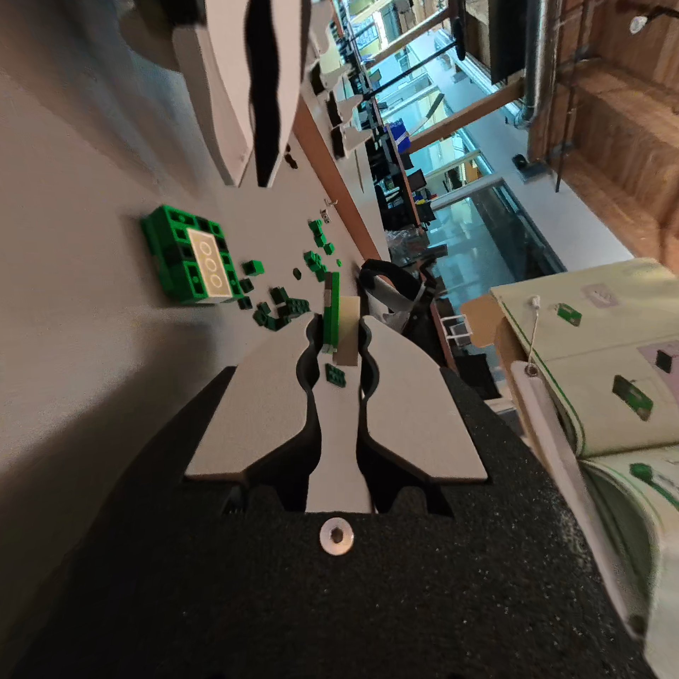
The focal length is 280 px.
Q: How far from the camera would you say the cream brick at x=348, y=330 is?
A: 12.6 centimetres
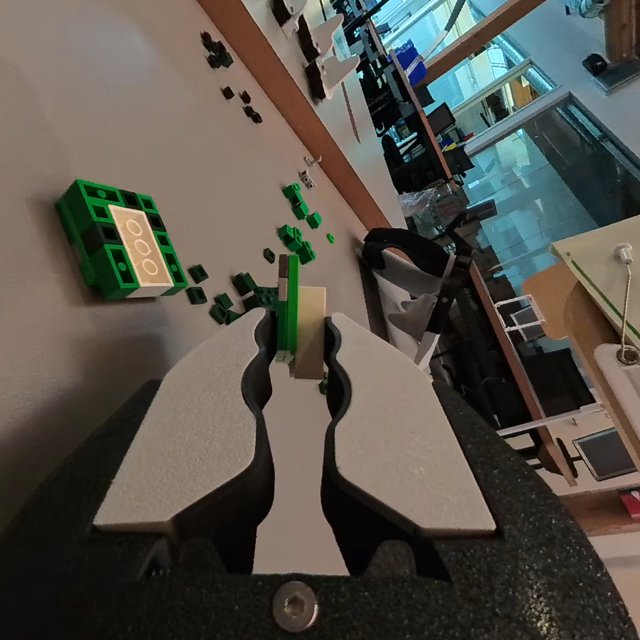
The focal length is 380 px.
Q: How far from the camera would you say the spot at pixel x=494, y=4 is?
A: 534.9 centimetres
